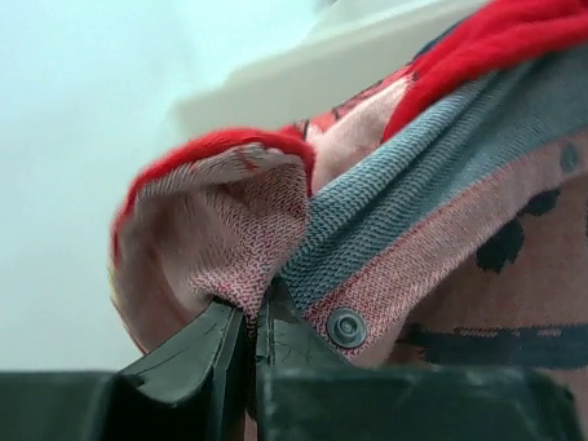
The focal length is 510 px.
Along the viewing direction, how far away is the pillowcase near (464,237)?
The pillowcase near (464,237) appears at a camera distance of 17.0 cm.
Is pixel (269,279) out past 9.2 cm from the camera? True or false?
True.
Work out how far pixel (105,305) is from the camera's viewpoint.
The distance between the lens and pixel (105,305) is 56.8 cm.
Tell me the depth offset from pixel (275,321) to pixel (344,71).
Along the viewing axis, pixel (344,71) lies beyond pixel (275,321) by 53.2 cm.
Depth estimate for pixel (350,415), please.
Pixel (350,415) is at a depth of 3.2 cm.
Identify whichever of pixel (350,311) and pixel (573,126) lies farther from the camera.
Out of pixel (350,311) and pixel (573,126), the one further from the camera is pixel (573,126).
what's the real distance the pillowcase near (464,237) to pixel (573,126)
The distance separating the pillowcase near (464,237) and pixel (573,126) is roughly 8.4 cm.
